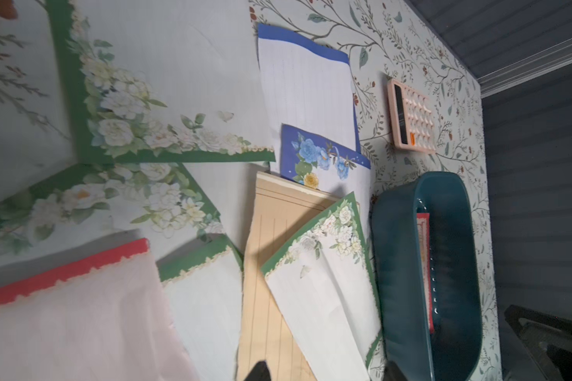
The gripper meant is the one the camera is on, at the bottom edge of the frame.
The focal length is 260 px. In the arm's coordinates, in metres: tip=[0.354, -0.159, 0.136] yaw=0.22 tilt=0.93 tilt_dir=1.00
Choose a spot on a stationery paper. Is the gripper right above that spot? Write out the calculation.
Stationery paper: at (76, 380)
Going straight down, the gripper lands at: (211, 323)
Error right in the image ≈ -0.065 m
Error up in the image ≈ -0.017 m
Image right, in the arm's axes = (cos(yaw), sin(yaw)) = (cos(0.22), sin(0.22)) = (0.976, 0.218)
Image up, in the arm's axes = (-sin(yaw), cos(yaw)) = (-0.218, 0.976)
Move = error right × image right + error up × image up = -0.065 × (0.976, 0.218) + (-0.017) × (-0.218, 0.976) = (-0.060, -0.031) m
New position = tip + move = (0.354, -0.159) + (-0.060, -0.031) = (0.294, -0.190) m
Length of the move = √((-0.060)² + (-0.031)²) = 0.068 m
Lined up (within 0.02 m)? 0.068 ≥ 0.02, so no
